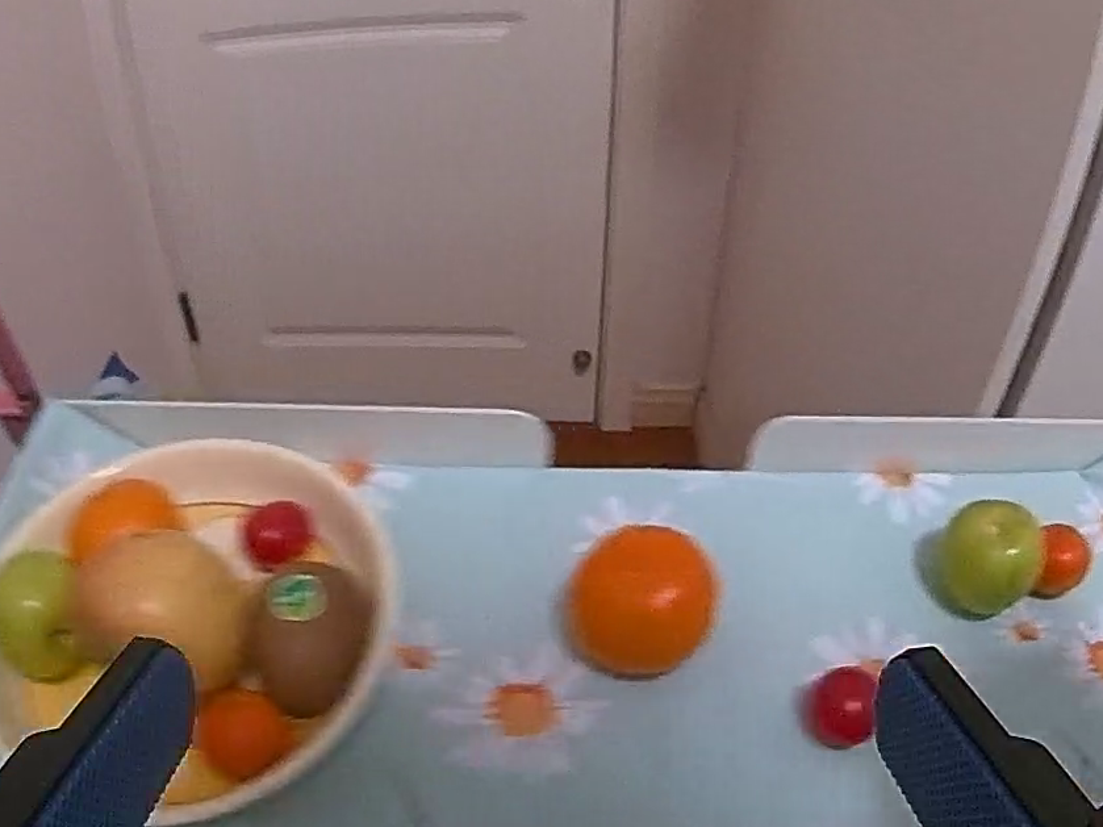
will need to grip the big orange at (644,594), how wide is it
Tell me briefly.
About 2.3 inches across.
Say the depth of the green apple at (987,564). Tell me briefly.
Approximately 12.5 inches.
how far away is the small red fruit at (842,701) from the camera in this shot
Tell me briefly.
I'd estimate 11.2 inches.
What depth would a depth sensor at the camera report for the big orange at (644,594)? Tell me briefly.
That's 11.9 inches.
How far is the green apple at (987,564) located from the small red fruit at (842,701)? Tell me briefly.
Straight line: 3.9 inches.
